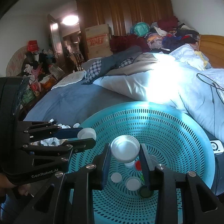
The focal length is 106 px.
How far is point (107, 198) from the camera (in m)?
0.215
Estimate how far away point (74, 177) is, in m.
0.066
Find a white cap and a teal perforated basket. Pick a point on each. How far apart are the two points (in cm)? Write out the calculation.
White cap: at (125, 150), depth ≈ 11.3 cm
Teal perforated basket: at (185, 130), depth ≈ 26.7 cm
Offset in the image plane ≈ 17.8 cm
Depth offset = 26.7 - 11.3 = 15.4 cm
Total distance = √(offset in the image plane² + depth offset²) = √(17.8² + 15.4²) = 23.5 cm
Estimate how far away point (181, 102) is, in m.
0.421
